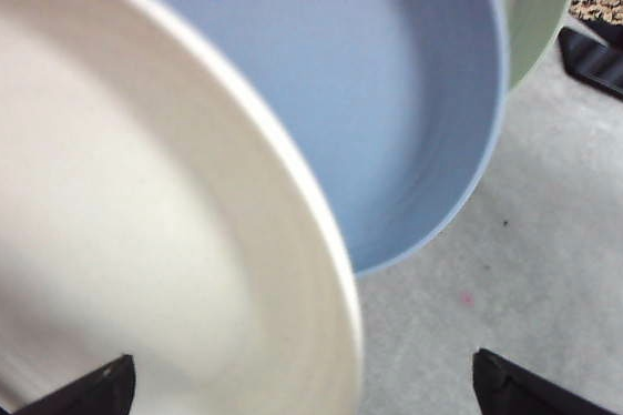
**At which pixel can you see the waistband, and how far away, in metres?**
Not in frame.

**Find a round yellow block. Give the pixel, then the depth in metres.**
No round yellow block in view.

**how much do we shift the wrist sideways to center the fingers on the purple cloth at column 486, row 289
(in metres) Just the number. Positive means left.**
Not in view.

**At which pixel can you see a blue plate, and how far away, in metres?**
column 386, row 123, 0.225 meters

